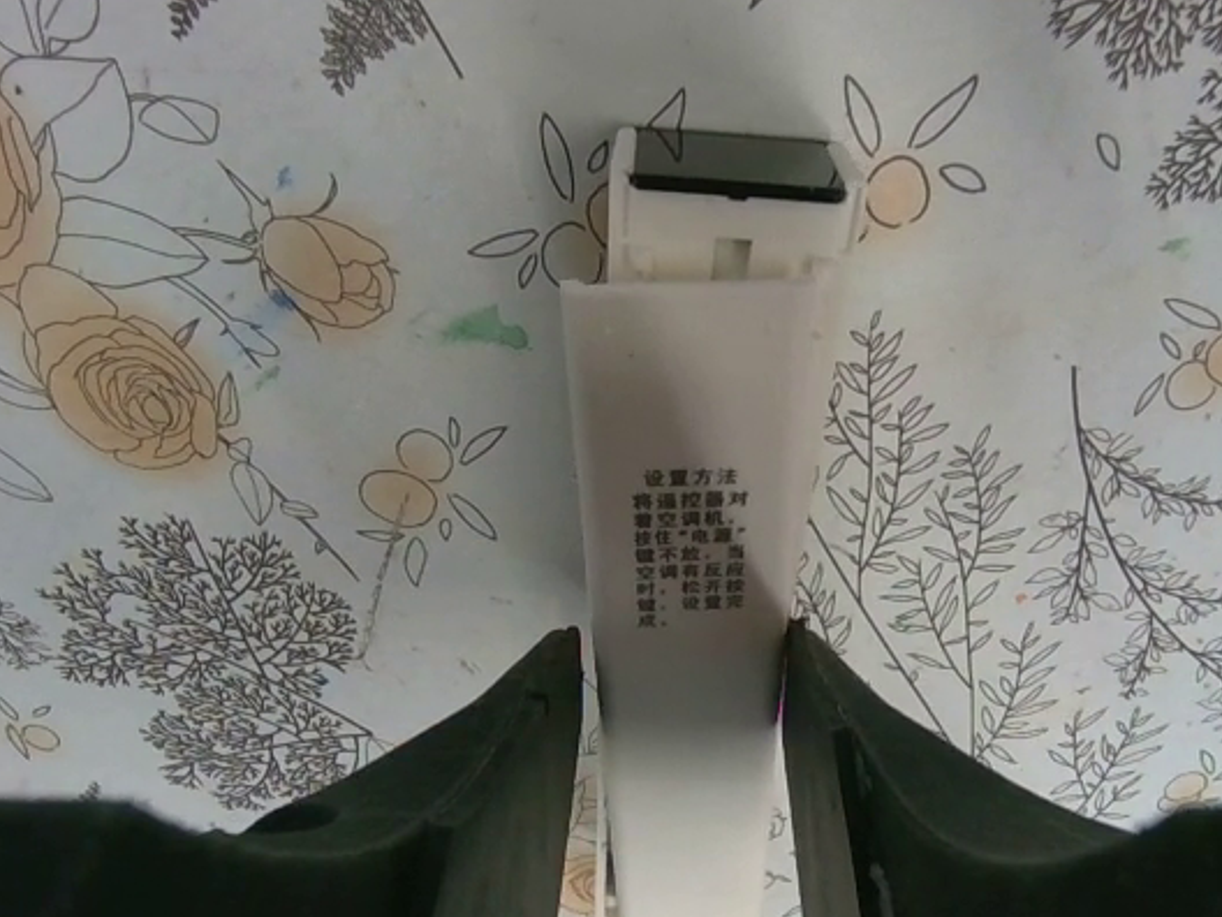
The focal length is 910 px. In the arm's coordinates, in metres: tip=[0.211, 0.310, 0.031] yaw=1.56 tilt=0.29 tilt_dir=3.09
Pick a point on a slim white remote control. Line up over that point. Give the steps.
Slim white remote control: pixel (695, 568)
Where the gripper would land: (682, 648)
Error right in the picture ≈ 0.002 m
Error up in the picture ≈ 0.025 m
Picture right, in the arm's axes = (cos(yaw), sin(yaw)) = (cos(1.56), sin(1.56)) = (0.011, 1.000)
Picture up, in the arm's axes = (-sin(yaw), cos(yaw)) = (-1.000, 0.011)
Move = error right · picture right + error up · picture up = 0.002 · (0.011, 1.000) + 0.025 · (-1.000, 0.011) = (-0.025, 0.002) m
Goal = tip + move = (0.211, 0.310) + (-0.025, 0.002) = (0.186, 0.312) m
Distance to move = √((-0.025)² + 0.002²) = 0.025 m
Lined up before the move (within 0.02 m)? 0.025 ≥ 0.02, so no
